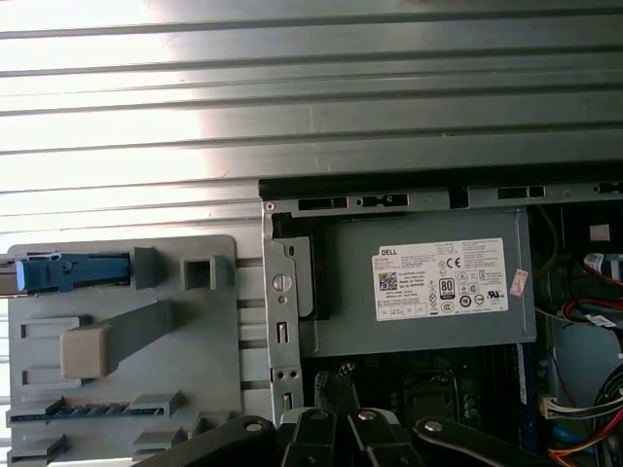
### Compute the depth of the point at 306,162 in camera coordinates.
15.0 inches

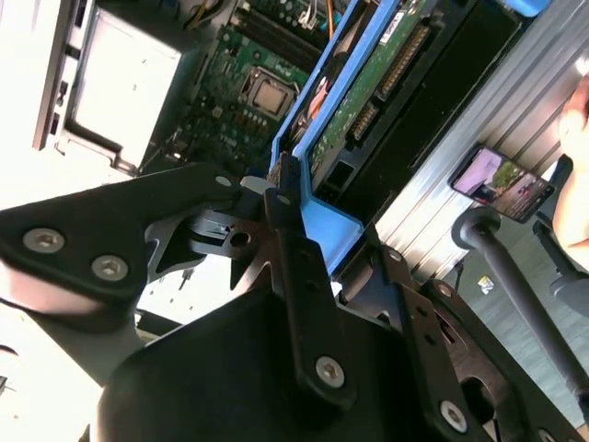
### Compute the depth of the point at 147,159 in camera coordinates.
16.4 inches

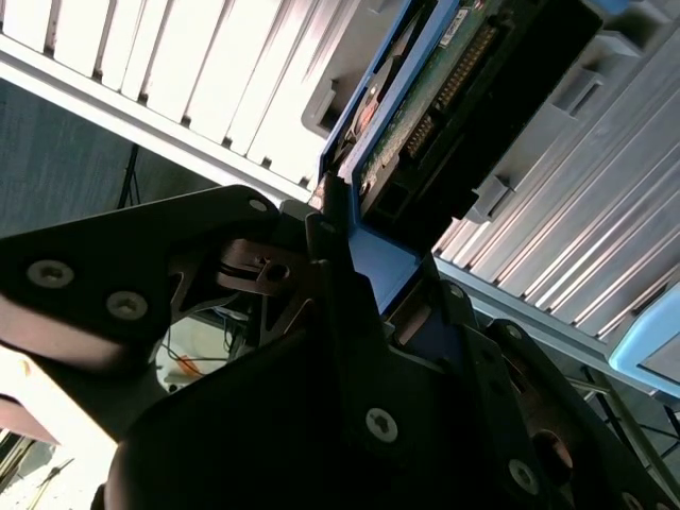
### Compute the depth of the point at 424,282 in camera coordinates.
5.2 inches

